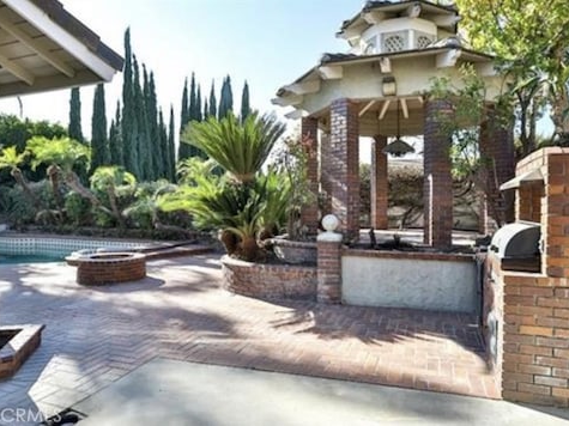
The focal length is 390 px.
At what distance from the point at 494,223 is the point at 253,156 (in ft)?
19.2

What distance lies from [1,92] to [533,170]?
718 centimetres

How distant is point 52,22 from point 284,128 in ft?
17.7

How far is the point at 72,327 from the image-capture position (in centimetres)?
599

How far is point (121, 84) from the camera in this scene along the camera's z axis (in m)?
28.2

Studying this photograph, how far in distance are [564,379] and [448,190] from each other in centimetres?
511

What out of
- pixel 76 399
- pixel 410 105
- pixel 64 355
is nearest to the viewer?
pixel 76 399

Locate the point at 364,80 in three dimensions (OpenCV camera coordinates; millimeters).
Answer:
(1791, -2936, 8602)

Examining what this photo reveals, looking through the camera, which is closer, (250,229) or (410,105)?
(250,229)

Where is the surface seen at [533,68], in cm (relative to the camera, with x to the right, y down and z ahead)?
(441, -255, 671)

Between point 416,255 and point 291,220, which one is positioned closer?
point 416,255

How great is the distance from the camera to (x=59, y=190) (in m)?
20.9

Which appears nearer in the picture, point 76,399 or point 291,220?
point 76,399

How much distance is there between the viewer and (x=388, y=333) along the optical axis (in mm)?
5562

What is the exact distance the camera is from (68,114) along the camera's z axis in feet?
96.4

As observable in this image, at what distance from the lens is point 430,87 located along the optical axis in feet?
26.5

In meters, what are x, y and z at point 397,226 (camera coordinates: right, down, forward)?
(4.62, 0.56, 15.77)

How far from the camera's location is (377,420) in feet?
10.6

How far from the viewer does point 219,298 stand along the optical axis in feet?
25.9

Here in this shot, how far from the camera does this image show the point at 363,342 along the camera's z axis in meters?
5.16

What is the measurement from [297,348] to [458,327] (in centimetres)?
258

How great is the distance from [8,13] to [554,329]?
6248 mm

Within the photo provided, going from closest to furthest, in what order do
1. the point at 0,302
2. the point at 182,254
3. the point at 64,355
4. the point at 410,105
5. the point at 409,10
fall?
1. the point at 64,355
2. the point at 0,302
3. the point at 409,10
4. the point at 410,105
5. the point at 182,254
